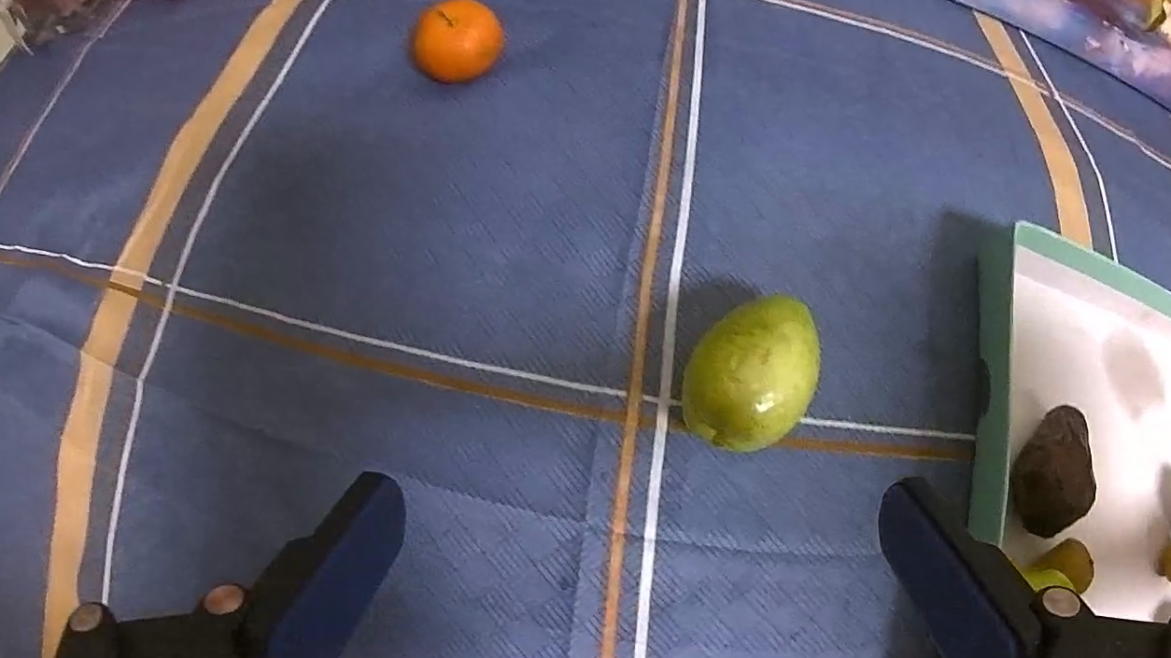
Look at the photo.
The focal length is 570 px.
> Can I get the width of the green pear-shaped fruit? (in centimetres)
3.8
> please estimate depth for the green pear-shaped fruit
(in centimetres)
15.4
